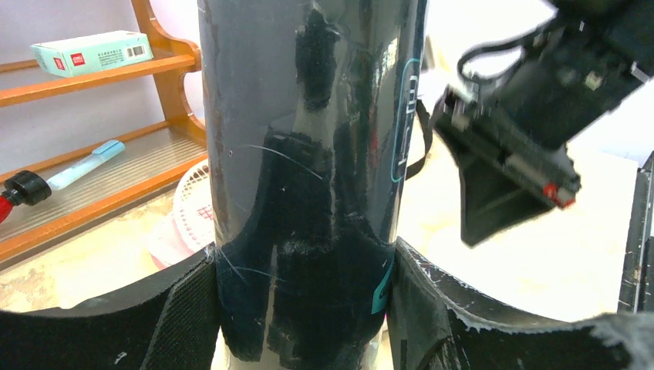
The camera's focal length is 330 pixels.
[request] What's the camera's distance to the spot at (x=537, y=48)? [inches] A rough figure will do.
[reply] 8 in
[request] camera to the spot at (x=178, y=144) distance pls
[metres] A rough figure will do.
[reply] 0.57 m
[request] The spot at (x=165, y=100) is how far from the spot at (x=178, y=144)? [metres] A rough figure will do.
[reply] 0.08 m
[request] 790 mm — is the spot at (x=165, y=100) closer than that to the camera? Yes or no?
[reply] Yes
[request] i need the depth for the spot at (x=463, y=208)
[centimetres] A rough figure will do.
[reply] 26 cm
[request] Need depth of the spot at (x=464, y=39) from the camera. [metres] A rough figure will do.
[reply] 0.68 m
